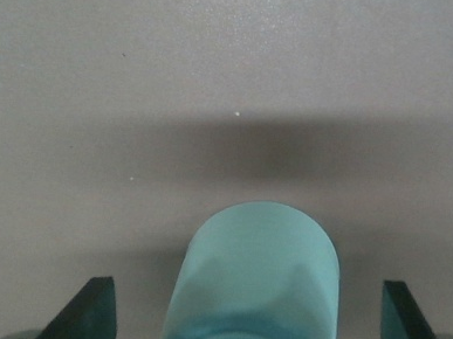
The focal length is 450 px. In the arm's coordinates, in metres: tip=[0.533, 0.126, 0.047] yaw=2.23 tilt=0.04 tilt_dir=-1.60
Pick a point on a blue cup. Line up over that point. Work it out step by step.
Blue cup: at (249, 332)
Spot straight below the gripper: (252, 291)
Gap right in the picture ≈ 0.002 m
Gap up in the picture ≈ 0.006 m (as if seen from straight overhead; perspective puts the point's pixel below the landing spot)
Picture right, in the arm's axes = (cos(yaw), sin(yaw)) = (cos(2.23), sin(2.23)) = (-0.612, 0.790)
Picture up, in the arm's axes = (-sin(yaw), cos(yaw)) = (-0.790, -0.612)
Move = gap right × picture right + gap up × picture up = 0.002 × (-0.612, 0.790) + 0.006 × (-0.790, -0.612) = (-0.006, -0.002) m
Target = tip + move = (0.533, 0.126) + (-0.006, -0.002) = (0.527, 0.124) m
Length of the move = √((-0.006)² + (-0.002)²) = 0.006 m
Lined up already (within 0.02 m)? 0.006 < 0.02, so yes
